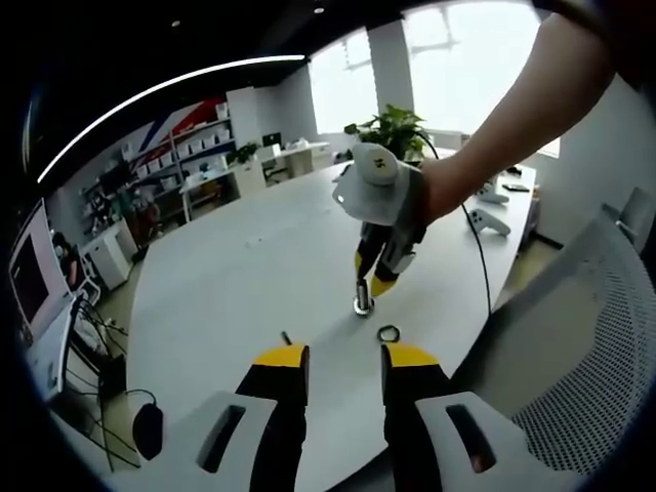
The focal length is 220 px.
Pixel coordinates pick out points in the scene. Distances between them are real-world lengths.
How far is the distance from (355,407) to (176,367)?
1.054ft

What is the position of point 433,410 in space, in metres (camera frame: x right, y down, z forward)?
(0.029, 0.051, 0.050)

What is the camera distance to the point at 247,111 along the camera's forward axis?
4.206 metres

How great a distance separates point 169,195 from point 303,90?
3814 mm

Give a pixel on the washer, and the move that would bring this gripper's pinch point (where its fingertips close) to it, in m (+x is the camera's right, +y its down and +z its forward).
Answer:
(388, 333), offset (0.074, 0.077, 0.183)

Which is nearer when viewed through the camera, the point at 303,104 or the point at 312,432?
the point at 312,432

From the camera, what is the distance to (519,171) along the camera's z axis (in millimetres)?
962

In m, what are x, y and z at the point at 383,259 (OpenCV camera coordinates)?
(0.052, 0.012, 0.264)

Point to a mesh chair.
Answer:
(584,339)

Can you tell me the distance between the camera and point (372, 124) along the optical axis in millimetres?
937

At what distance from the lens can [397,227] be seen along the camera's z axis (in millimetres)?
223

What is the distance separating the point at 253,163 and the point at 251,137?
8.602ft

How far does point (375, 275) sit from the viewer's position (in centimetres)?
27.9

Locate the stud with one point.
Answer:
[362, 304]

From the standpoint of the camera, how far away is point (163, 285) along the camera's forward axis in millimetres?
482

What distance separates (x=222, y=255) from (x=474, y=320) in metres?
0.642

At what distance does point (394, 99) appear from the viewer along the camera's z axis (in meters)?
2.293

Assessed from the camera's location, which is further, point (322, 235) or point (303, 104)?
point (303, 104)

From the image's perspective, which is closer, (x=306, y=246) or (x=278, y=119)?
(x=306, y=246)

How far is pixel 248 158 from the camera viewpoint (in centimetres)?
289.5
